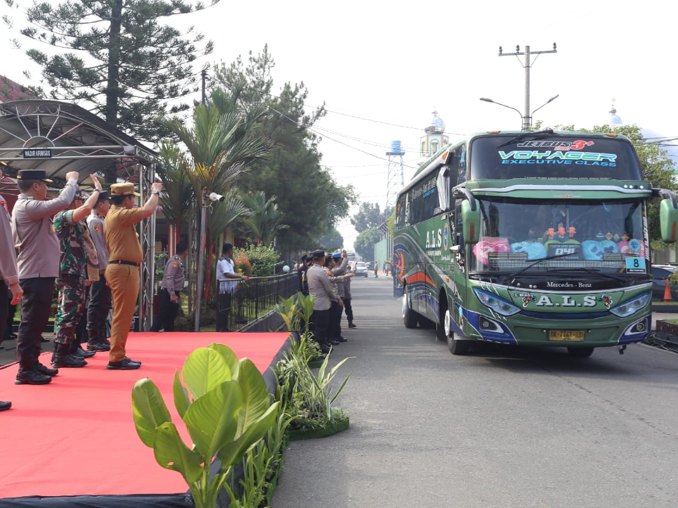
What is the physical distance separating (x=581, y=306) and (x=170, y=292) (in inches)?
243

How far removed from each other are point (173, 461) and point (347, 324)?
49.1 ft

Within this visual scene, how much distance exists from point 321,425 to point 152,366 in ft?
6.51

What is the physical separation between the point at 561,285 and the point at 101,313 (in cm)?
574

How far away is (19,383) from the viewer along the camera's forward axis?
6.32 meters

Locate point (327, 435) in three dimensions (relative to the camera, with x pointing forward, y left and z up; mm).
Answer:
(6418, 103, -1601)

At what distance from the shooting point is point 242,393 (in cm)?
306

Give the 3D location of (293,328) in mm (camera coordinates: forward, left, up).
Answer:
(10751, 665, -1105)

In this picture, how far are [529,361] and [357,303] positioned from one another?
16055 millimetres

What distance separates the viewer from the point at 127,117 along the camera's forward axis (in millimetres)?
24834

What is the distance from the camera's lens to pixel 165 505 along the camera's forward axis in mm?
3229

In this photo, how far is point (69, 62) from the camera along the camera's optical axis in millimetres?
23788

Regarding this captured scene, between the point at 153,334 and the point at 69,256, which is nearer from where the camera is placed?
the point at 69,256

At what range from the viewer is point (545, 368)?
407 inches

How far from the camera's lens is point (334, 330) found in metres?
13.5

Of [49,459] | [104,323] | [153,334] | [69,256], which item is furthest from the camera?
[153,334]

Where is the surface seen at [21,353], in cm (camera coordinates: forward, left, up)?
(615, 268, -84)

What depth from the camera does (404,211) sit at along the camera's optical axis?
1756 centimetres

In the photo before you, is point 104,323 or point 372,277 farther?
point 372,277

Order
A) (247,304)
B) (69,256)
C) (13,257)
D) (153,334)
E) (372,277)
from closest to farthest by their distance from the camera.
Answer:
(13,257)
(69,256)
(153,334)
(247,304)
(372,277)

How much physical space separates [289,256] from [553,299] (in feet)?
100

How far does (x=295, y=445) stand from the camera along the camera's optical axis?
6.16m

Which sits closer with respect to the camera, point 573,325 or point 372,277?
point 573,325
